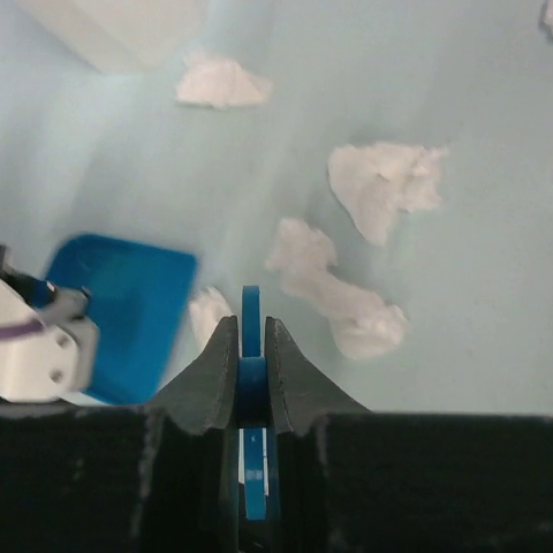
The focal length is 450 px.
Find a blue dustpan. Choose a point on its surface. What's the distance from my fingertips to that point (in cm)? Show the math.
Where the fingertips would meet: pixel (253, 330), depth ≈ 14.9 cm
Blue dustpan: pixel (138, 282), depth ≈ 38.8 cm
Forward = object depth - fingertip depth = 38.8 - 14.9 = 23.9 cm
Right of the fingertips ≈ -10.1 cm
Down from the fingertips ≈ -1.4 cm
Total distance = √(forward² + right² + down²) = √(23.9² + (-10.1)² + (-1.4)²) = 26.0 cm
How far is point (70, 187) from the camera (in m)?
0.443
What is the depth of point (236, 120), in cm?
39.7
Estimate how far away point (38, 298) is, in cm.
26.3
